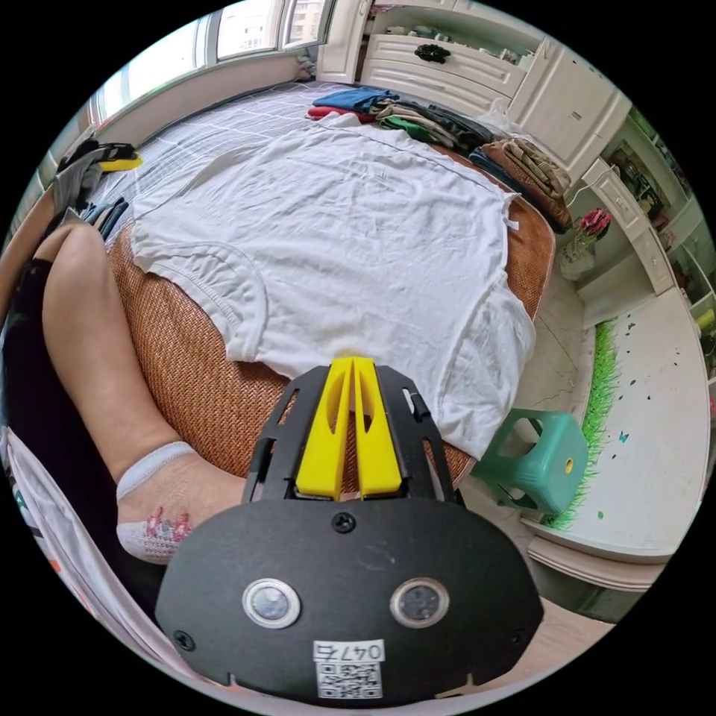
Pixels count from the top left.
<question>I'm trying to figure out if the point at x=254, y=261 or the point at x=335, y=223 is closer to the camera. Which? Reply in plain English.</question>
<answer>Pretty sure it's the point at x=254, y=261.</answer>
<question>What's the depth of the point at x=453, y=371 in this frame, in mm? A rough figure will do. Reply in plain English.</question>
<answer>Around 185 mm.</answer>
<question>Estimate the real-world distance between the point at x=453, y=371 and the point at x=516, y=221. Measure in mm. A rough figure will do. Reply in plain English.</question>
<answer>That's roughly 426 mm.</answer>
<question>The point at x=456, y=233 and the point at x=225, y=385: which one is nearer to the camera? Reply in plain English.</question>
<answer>The point at x=225, y=385.</answer>
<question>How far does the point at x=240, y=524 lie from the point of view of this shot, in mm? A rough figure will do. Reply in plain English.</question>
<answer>Its depth is about 39 mm.</answer>
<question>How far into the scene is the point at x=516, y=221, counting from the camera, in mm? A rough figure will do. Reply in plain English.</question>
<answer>Estimated at 315 mm.</answer>
